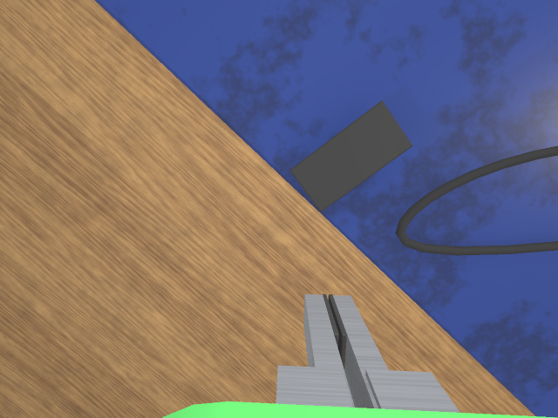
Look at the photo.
Is the spot at pixel [392, 358] further away from the camera than the spot at pixel [553, 310]?
yep
In terms of depth, which comes first from the camera: the spot at pixel [178, 407] or the spot at pixel [443, 95]?
It looks like the spot at pixel [443, 95] is nearer.
Out of the spot at pixel [302, 258] and the spot at pixel [459, 7], which one is the farther away?
The spot at pixel [302, 258] is further away.
What's the depth of the box at [351, 157] in this frame?
Roughly 15.0 centimeters.
Guess how far the spot at pixel [187, 119] is from the lens.
Close to 77.9 centimeters.
Based on this photo, what's the distance between the box at [351, 157] and the spot at pixel [392, 358]?
Around 94.8 centimeters, point to point.
Estimate the distance that separates the spot at pixel [459, 7] and the spot at pixel [302, 258].
It comes to 72.7 centimeters.
What's the 3D distance the spot at pixel [443, 95] to the spot at pixel [178, 407]?
118.2 centimeters
